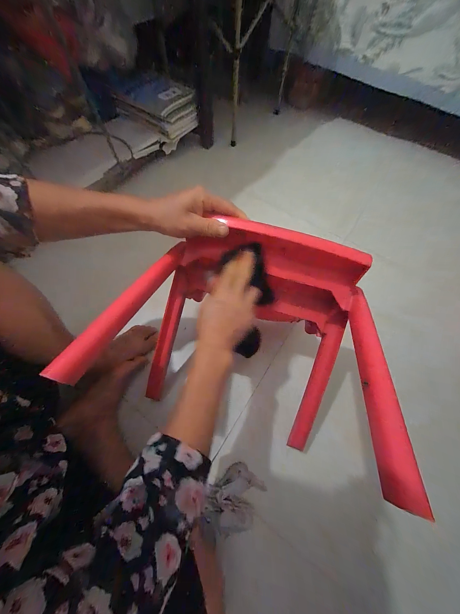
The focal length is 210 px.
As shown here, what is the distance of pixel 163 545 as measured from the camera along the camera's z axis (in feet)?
0.553

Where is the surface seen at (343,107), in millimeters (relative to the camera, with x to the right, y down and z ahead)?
(532, -929, 998)

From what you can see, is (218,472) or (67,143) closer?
(218,472)

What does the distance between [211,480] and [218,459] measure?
4.0 centimetres

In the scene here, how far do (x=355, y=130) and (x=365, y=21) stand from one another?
0.323 m

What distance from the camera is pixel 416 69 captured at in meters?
0.766

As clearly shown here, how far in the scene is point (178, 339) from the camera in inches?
21.70

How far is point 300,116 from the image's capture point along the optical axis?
3.681ft

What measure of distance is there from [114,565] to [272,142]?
139.9 centimetres

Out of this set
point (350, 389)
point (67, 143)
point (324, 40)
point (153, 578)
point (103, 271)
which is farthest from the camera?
point (324, 40)

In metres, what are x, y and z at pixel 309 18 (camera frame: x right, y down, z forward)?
(0.319, -1.160, 0.872)

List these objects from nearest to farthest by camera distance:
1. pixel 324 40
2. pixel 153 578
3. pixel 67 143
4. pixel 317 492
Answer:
pixel 153 578 < pixel 317 492 < pixel 67 143 < pixel 324 40

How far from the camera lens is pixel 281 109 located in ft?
3.826

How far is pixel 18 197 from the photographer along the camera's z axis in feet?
0.780

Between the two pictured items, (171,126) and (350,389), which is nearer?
(350,389)

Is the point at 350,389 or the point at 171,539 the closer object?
the point at 171,539

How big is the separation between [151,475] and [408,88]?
1391mm

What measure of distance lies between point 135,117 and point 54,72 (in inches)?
10.27

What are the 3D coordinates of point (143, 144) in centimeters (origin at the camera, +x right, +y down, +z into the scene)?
(-34.1, -63.0, 82.4)

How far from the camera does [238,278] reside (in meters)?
0.298

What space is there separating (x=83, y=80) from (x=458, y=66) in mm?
1278

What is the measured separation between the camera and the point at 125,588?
144 mm

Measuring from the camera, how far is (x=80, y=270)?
2.122ft
